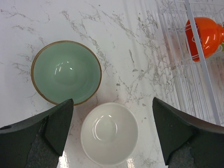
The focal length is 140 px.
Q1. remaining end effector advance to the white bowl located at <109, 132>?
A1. 30 millimetres

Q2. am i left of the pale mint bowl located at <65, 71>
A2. no

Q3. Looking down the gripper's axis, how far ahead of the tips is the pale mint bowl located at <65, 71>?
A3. 119 millimetres

